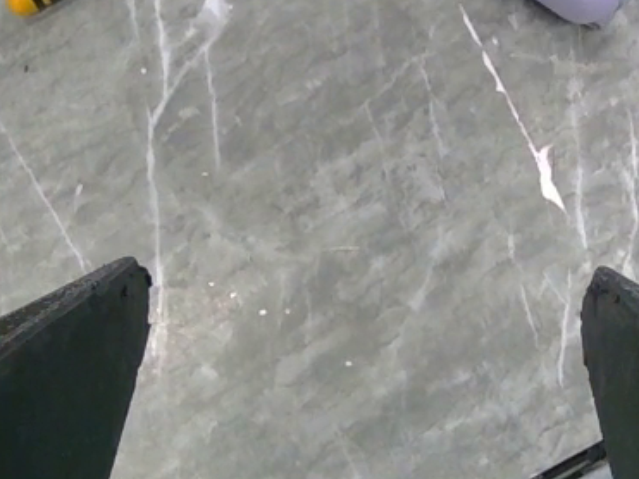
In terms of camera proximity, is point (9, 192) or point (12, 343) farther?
point (9, 192)

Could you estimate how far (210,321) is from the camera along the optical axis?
0.337 m

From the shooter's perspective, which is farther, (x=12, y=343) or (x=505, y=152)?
(x=505, y=152)

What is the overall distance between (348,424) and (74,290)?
0.735 ft

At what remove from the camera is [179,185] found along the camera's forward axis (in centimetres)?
34.6

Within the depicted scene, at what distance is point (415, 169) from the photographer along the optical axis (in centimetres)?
35.0

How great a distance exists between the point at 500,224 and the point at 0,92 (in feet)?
0.781

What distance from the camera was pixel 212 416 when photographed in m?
0.331

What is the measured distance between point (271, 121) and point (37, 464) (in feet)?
0.847

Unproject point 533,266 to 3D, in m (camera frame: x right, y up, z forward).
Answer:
(0.102, -0.012, 0.345)

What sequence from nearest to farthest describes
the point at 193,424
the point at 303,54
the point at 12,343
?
the point at 12,343, the point at 193,424, the point at 303,54

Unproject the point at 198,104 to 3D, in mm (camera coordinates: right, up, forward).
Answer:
(-55, 64, 352)

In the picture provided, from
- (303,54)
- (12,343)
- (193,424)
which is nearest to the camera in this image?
(12,343)

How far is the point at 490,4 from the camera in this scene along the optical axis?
1.196 ft

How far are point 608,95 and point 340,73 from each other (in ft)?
0.447

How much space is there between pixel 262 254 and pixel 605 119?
0.595 feet

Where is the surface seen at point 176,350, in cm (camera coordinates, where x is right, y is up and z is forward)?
(-6.1, -4.8, 33.5)

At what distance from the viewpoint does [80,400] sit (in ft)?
0.399

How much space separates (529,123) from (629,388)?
0.849 ft

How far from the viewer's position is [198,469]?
328 millimetres

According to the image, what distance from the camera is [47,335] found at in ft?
0.361

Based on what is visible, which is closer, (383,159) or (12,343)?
(12,343)

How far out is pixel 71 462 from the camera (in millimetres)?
120
